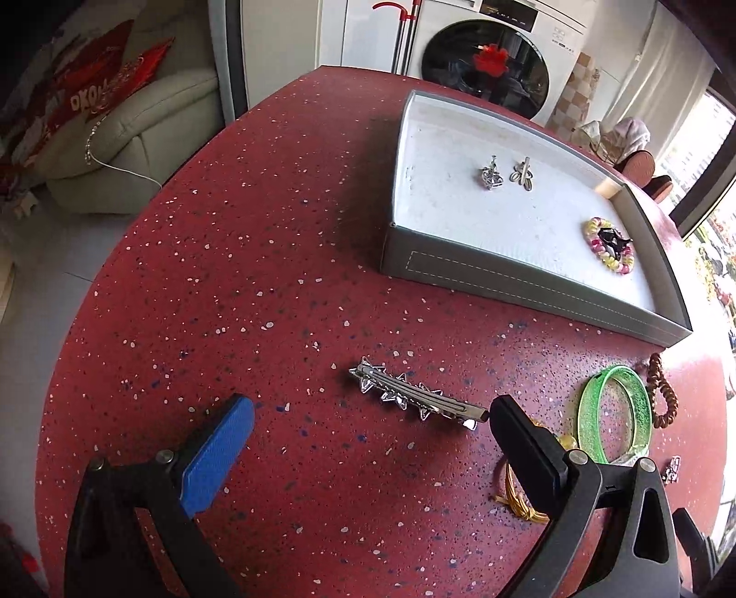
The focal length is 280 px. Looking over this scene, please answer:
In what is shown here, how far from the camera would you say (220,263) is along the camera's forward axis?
0.15 meters

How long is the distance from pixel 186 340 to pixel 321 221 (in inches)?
4.12

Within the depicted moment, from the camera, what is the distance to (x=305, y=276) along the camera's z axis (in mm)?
147

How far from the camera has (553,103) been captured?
0.73 meters

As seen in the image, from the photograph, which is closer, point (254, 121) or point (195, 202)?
point (195, 202)

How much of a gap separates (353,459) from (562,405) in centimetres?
11.8

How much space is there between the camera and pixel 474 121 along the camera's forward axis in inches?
8.99

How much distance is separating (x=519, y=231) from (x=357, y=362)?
0.487 ft

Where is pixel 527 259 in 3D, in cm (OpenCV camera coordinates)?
(10.5, -3.7, 16.8)

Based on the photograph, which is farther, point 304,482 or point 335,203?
point 335,203

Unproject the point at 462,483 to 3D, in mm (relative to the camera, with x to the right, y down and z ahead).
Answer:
(41, 77, 107)

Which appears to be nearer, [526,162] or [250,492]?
[250,492]

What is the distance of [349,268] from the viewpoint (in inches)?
5.97

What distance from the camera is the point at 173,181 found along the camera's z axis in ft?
0.58

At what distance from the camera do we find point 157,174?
2.084 feet

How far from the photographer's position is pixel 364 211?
0.17 meters

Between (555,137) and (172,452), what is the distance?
1.793 ft
